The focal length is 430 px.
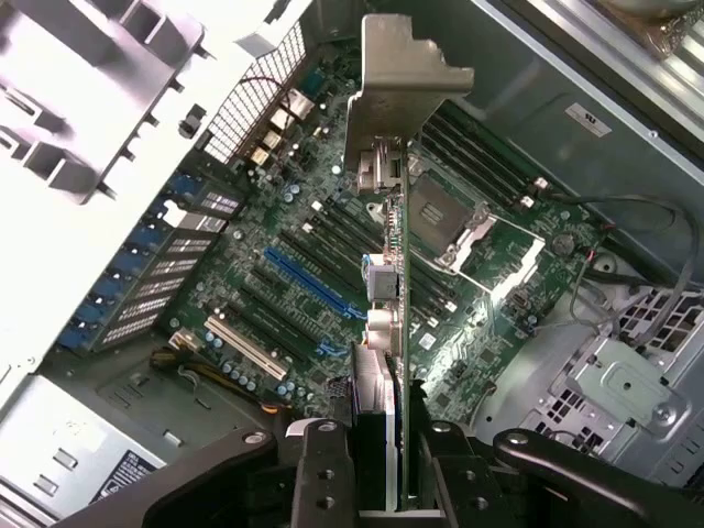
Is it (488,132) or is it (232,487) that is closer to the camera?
(232,487)

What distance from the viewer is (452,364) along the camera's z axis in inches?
15.81

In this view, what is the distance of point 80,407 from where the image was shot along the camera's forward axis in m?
0.255

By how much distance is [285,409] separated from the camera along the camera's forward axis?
351 millimetres

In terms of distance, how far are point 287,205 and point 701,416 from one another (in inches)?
14.74

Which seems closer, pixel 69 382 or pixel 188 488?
pixel 188 488

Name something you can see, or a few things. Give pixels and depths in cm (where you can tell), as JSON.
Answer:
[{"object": "gpu", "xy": [396, 275]}, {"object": "motherboard", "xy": [275, 264], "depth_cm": 39.5}, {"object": "CPU socket", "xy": [451, 220], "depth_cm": 39.3}, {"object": "bent bracket", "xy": [405, 65], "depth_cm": 9.5}]

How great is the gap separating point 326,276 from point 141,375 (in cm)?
17.0

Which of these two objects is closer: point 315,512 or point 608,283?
point 315,512

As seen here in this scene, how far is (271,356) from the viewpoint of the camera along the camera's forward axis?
0.395 metres

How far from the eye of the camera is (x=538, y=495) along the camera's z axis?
96 millimetres

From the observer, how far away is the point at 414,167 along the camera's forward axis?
38.9cm

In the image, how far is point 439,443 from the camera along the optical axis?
0.104m

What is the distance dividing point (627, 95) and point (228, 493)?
28.2cm

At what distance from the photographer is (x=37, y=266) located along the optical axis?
16.27 inches

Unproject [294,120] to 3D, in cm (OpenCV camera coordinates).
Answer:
(-4.8, -12.5, 36.3)

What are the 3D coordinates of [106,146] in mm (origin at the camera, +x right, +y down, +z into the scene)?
(-230, -115, 404)

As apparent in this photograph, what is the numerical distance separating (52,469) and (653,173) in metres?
0.420
